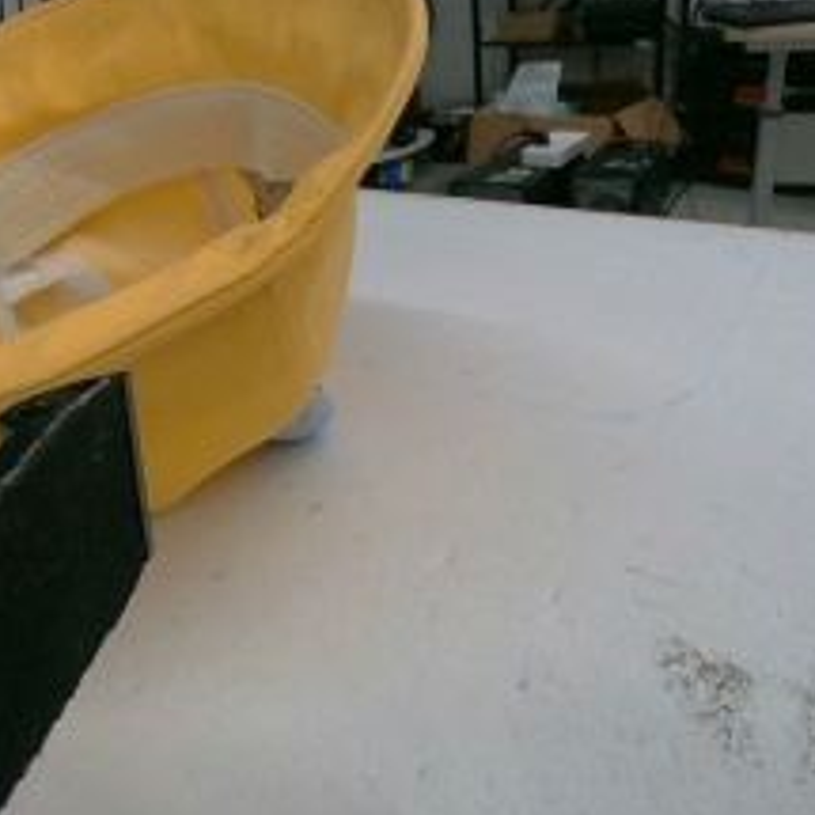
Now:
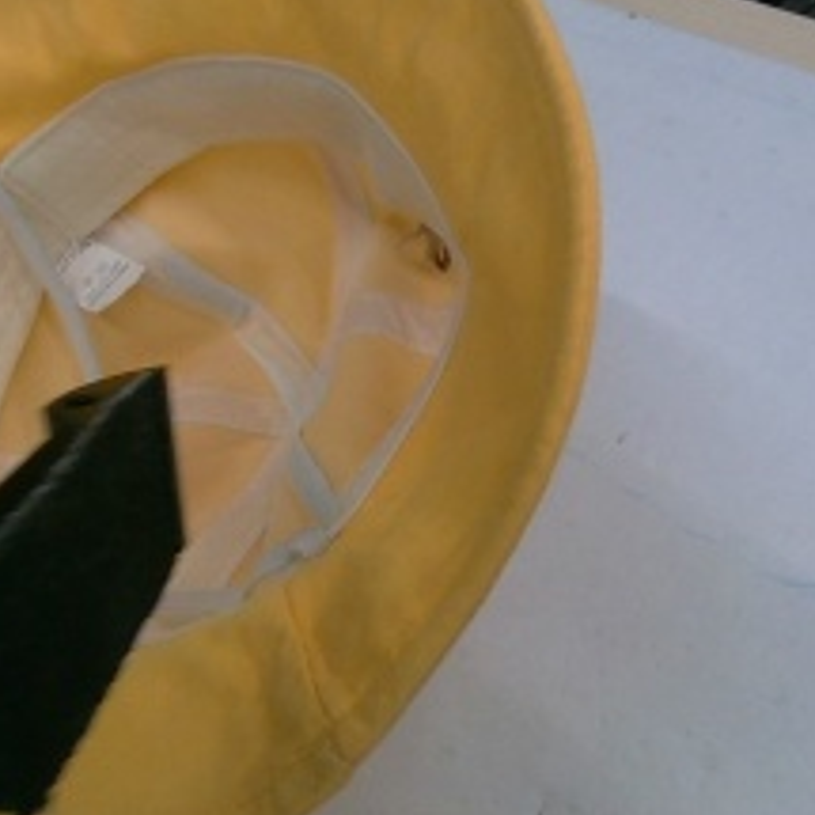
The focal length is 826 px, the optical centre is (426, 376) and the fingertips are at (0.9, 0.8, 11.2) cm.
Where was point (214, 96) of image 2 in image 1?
[136, 136]
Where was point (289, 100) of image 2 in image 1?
[196, 126]
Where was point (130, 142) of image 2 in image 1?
[63, 185]
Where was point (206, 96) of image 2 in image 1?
[131, 135]
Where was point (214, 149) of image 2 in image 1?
[127, 197]
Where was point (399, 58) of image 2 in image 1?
[284, 40]
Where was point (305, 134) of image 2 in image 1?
[204, 161]
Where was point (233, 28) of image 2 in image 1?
[159, 73]
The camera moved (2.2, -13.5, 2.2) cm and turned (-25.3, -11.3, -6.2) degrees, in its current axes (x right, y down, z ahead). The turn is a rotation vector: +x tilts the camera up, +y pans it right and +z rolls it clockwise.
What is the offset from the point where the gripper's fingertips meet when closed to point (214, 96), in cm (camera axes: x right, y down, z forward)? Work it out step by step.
Match in image 1: (136, 136)
Lens distortion: small
Corrected for the turn = (136, 136) rotated by (25.3, 11.3, 6.2) degrees = (313, -357)
Parallax in y = -357 - 96 = -453 px
Pixels from centre = -357 - 376 = -733 px
Depth = (focal length * move down - pixels from centre * move ahead) / parallax = (826 * (-13.5) - (-733) * 2.2) / (-453) = (-11151 - (-1612.6)) / (-453) = -9538.4 / (-453) = 21.1 cm
Right of the camera = (x - centre x) * depth / focal length = (214 - 426) * 21.1 / 826 = -5.4 cm
Down from the camera = (y - centre y) * depth / focal length = (96 - 376) * 21.1 / 826 = -7.2 cm
From the fingertips = (right, down, depth) - fingertips = (-5.4, -7.2, 21.1) - (0.9, 0.8, 11.2) = (-6.3, -8.0, 9.9) cm
Would closing now pinch that exact spot? no
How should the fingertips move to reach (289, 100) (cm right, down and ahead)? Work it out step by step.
Match in image 1: (196, 126)
Lens distortion: small
Corrected for the turn = (196, 126) rotated by (25.3, 11.3, 6.2) degrees = (384, -373)
Parallax in y = -373 - 100 = -473 px
Pixels from centre = -373 - 376 = -749 px
Depth = (focal length * move down - pixels from centre * move ahead) / parallax = (826 * (-13.5) - (-749) * 2.2) / (-473) = (-11151 - (-1647.8)) / (-473) = -9503.2 / (-473) = 20.1 cm
Right of the camera = (x - centre x) * depth / focal length = (289 - 426) * 20.1 / 826 = -3.3 cm
Down from the camera = (y - centre y) * depth / focal length = (100 - 376) * 20.1 / 826 = -6.7 cm
From the fingertips = (right, down, depth) - fingertips = (-3.3, -6.7, 20.1) - (0.9, 0.8, 11.2) = (-4.2, -7.5, 8.9) cm
Would closing now pinch that exact spot? no
